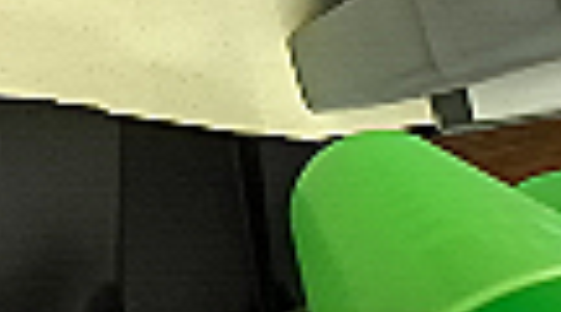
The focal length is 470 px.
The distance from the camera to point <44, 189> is 0.446 m.
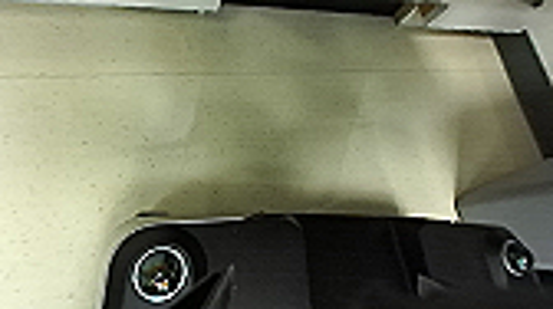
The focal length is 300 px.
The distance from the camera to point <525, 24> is 1.039 m.
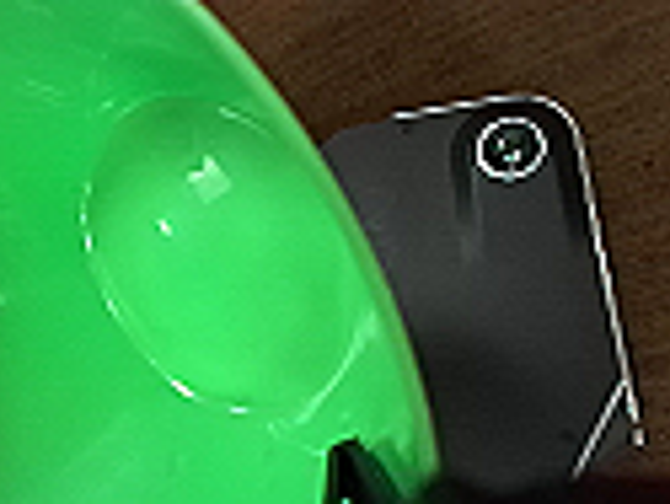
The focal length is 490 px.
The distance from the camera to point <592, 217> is 0.437 m.
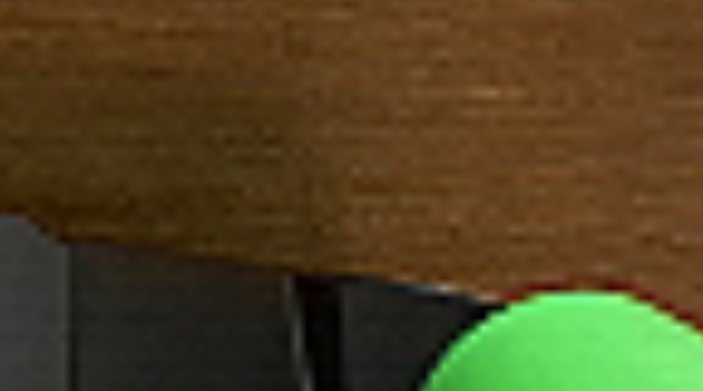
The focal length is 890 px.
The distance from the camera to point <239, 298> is 0.607 m.
